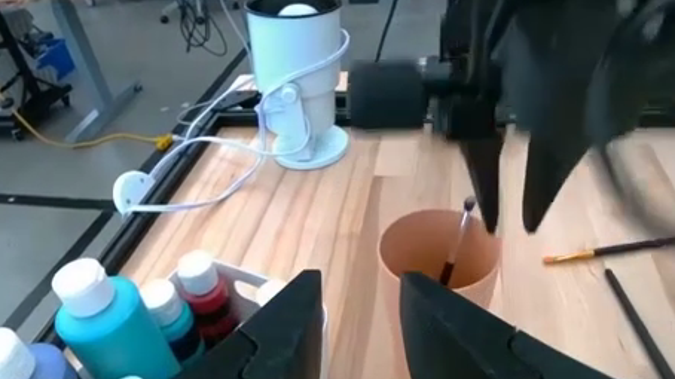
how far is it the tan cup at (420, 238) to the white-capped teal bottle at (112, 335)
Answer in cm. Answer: ~20.1 centimetres
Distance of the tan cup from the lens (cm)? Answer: ~32.7 centimetres
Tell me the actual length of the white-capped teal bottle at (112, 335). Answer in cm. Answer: ~7.8 centimetres
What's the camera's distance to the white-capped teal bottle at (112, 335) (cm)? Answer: ~27.3 centimetres
